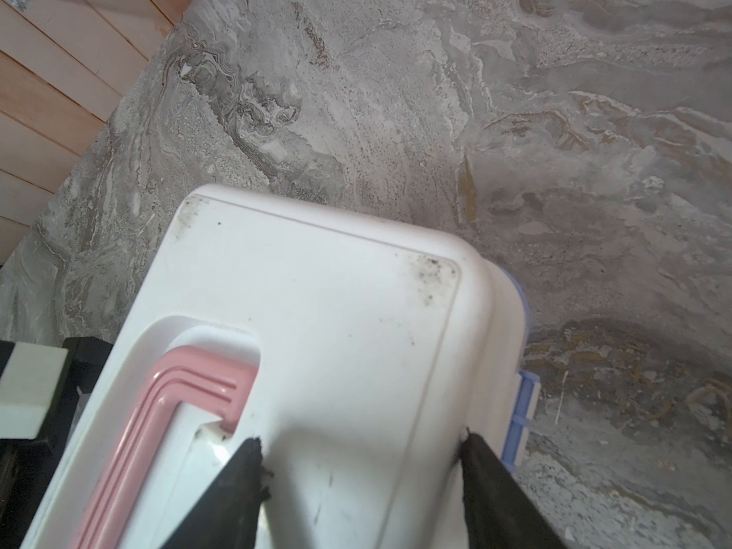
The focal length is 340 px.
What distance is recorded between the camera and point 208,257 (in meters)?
0.122

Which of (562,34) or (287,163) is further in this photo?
(287,163)

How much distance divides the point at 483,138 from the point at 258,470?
0.762ft

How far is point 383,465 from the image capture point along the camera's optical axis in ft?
0.275

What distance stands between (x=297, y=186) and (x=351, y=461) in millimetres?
247

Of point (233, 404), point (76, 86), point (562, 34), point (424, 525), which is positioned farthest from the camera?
point (76, 86)

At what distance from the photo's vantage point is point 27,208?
1.724ft

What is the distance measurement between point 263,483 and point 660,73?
289mm

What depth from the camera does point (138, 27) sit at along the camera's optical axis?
0.510 m

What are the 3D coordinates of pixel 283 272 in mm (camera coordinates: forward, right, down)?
(111, -27, -1)

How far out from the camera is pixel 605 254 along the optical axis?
19.4cm

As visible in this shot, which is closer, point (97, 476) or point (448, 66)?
point (97, 476)

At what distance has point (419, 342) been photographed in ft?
0.293

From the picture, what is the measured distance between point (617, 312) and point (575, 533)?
103mm

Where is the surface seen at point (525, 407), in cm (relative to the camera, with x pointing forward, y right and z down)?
(11.5, 5.1, 4.0)

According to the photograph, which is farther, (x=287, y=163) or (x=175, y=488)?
(x=287, y=163)

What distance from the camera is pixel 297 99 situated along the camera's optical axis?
0.329 metres

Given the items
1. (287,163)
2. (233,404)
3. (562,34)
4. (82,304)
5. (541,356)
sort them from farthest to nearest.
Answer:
(82,304) → (287,163) → (562,34) → (541,356) → (233,404)

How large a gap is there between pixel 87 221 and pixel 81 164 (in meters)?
0.112

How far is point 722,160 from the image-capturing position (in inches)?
7.32

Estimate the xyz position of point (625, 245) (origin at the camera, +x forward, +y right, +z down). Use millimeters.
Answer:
(192, 142, -15)

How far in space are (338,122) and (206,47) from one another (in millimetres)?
264

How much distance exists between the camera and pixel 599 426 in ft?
0.575
